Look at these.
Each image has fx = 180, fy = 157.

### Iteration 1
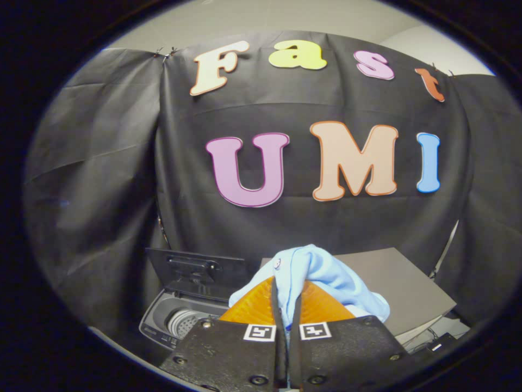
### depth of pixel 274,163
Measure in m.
about 0.590 metres

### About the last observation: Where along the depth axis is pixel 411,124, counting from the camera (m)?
about 0.446 metres


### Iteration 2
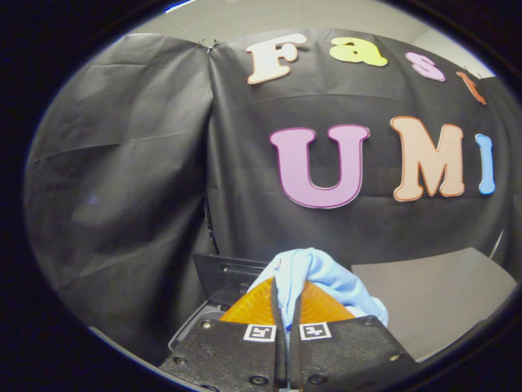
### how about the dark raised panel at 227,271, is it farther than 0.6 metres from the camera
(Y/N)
N

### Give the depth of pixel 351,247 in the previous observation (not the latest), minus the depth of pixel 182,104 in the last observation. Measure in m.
0.089 metres

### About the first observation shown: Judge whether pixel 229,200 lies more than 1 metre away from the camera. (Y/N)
N

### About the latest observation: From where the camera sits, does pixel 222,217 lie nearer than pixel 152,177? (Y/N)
N

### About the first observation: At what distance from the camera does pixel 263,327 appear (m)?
about 0.060 metres

